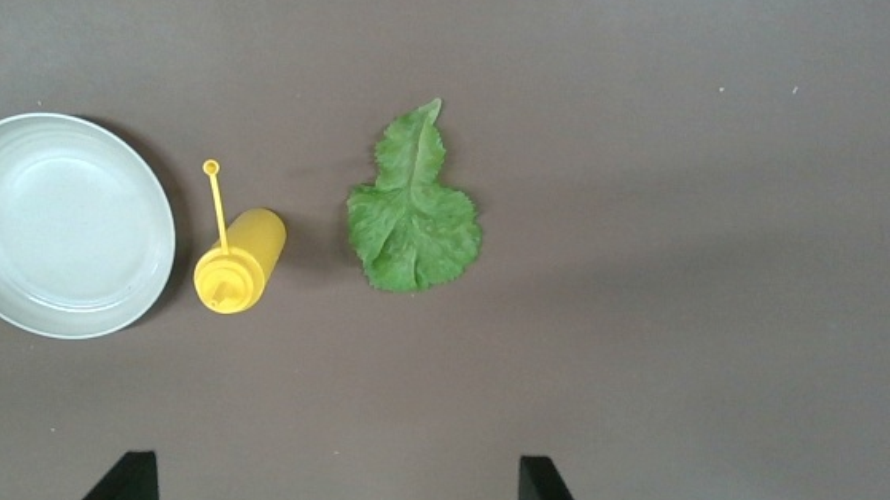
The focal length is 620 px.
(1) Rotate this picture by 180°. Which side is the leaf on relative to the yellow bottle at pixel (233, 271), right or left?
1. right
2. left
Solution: 2. left
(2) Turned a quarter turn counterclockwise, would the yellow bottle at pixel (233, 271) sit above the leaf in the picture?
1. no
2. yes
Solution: 1. no
